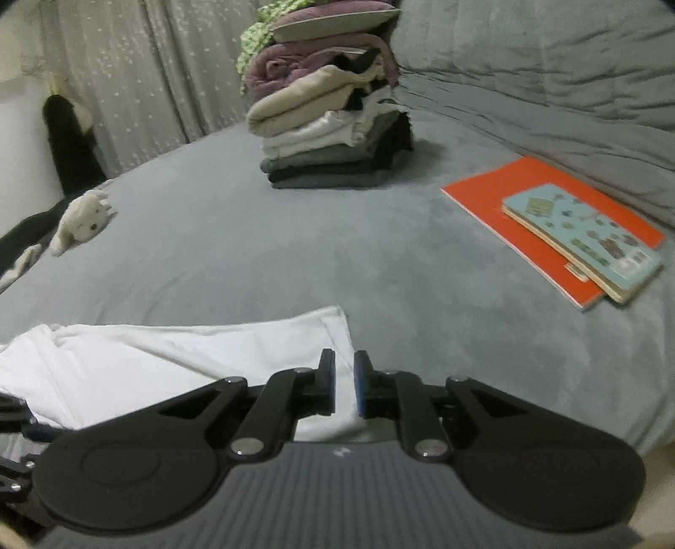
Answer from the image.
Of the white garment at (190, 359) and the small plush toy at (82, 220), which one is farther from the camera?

The small plush toy.

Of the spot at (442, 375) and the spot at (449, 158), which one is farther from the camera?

The spot at (449, 158).

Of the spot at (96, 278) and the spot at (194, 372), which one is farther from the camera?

The spot at (96, 278).

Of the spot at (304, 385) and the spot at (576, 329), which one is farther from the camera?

The spot at (576, 329).

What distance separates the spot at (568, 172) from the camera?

0.302 m.

